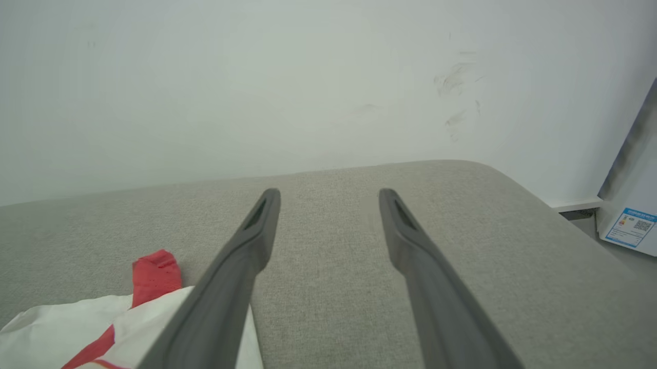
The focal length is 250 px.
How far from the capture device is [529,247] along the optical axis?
0.872ft

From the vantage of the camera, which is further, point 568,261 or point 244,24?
point 244,24

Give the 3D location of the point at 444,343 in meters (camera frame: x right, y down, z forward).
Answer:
(0.028, 0.038, 0.057)

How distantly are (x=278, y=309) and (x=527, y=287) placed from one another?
231 mm

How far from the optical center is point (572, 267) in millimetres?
240

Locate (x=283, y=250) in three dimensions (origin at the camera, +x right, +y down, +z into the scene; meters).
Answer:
(-0.049, 0.077, 0.275)

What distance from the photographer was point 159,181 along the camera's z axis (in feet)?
2.017

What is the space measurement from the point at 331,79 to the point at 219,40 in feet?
0.763

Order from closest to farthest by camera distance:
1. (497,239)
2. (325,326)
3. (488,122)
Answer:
(325,326), (497,239), (488,122)

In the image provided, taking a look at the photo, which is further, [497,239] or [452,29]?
[452,29]

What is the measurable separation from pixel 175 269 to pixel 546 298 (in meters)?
0.339

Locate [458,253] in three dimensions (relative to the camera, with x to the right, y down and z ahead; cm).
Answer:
(13.8, 7.7, 26.1)

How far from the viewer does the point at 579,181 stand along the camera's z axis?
2.282 feet

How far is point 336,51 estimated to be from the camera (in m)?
0.504

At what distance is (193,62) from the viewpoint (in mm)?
497

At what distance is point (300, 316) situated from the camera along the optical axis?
21.1 cm

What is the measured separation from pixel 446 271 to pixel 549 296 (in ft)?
0.775

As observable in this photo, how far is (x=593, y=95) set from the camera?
57.3 cm

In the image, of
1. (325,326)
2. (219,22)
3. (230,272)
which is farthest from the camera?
(219,22)

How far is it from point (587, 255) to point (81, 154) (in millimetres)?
932

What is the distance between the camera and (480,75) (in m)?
0.541

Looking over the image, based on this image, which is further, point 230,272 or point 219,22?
point 219,22

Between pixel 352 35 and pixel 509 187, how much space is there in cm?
39.5
